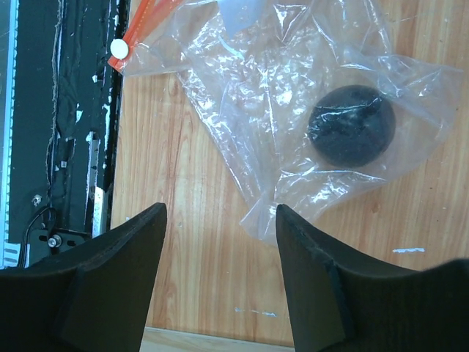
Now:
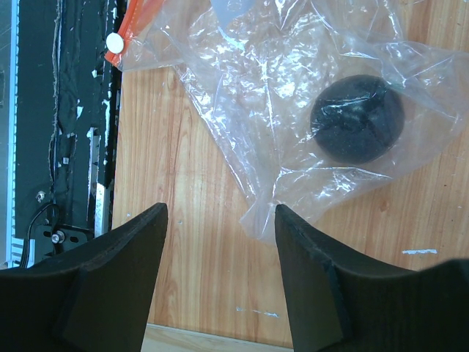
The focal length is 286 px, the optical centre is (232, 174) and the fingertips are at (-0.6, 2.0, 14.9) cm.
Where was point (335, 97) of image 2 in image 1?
[333, 105]
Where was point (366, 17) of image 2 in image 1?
[357, 32]
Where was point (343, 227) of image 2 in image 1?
[337, 228]
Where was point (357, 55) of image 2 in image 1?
[355, 66]
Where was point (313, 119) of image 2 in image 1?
[313, 125]
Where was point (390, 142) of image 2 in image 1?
[385, 147]
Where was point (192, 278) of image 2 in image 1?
[191, 280]
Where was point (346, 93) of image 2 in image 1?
[343, 101]
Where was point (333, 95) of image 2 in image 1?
[331, 103]
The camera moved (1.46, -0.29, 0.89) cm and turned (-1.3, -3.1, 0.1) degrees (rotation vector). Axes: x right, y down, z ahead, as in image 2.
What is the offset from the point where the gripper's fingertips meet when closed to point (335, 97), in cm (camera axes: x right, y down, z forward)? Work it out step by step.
In image 1: (333, 105)
Lens distortion: small
With the camera's turn undone = (333, 105) rotated by (1.3, 3.1, -0.1) degrees = (351, 96)
Shift in x = 351 - 335 = 16 px
Pixels from centre = 351 - 232 = 119 px
Depth = (focal length * move right - pixels from centre * move ahead) / shift = (286 * 1.46 - 119 * 0.89) / 16 = (417.56 - 105.91) / 16 = 311.65 / 16 = 19.5 cm
Right of the camera = (x - centre x) * depth / focal length = (335 - 232) * 19.5 / 286 = 7.0 cm
Down from the camera = (y - centre y) * depth / focal length = (97 - 174) * 19.5 / 286 = -5.2 cm
Offset = (right, down, depth) - fingertips = (7.0, -5.2, 19.5) - (-0.6, 2.0, 14.9) = (7.6, -7.2, 4.6) cm
Between the fingers? no
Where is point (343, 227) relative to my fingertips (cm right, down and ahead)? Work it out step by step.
In image 1: (337, 228)
Lens distortion: small
With the camera's turn undone = (337, 228) rotated by (1.3, 3.1, -0.1) degrees = (355, 222)
Shift in x = 355 - 343 = 12 px
Pixels from centre = 355 - 232 = 123 px
Depth = (focal length * move right - pixels from centre * move ahead) / shift = (286 * 1.46 - 123 * 0.89) / 12 = (417.56 - 109.47) / 12 = 308.09 / 12 = 25.7 cm
Right of the camera = (x - centre x) * depth / focal length = (343 - 232) * 25.7 / 286 = 10.0 cm
Down from the camera = (y - centre y) * depth / focal length = (227 - 174) * 25.7 / 286 = 4.8 cm
Offset = (right, down, depth) - fingertips = (10.0, 4.8, 25.7) - (-0.6, 2.0, 14.9) = (10.6, 2.8, 10.8) cm
Between the fingers? no
